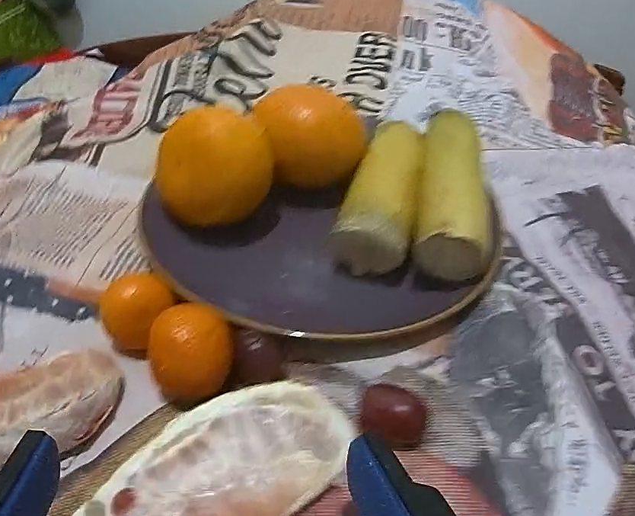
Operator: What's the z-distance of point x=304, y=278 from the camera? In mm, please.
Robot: 225 millimetres.
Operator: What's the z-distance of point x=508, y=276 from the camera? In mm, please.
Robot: 228 millimetres.
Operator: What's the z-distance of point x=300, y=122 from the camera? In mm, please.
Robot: 244 millimetres.
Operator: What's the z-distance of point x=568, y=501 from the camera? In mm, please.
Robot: 139 millimetres.
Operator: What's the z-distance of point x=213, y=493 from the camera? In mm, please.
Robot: 129 millimetres.
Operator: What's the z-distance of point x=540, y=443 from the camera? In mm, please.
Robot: 158 millimetres.
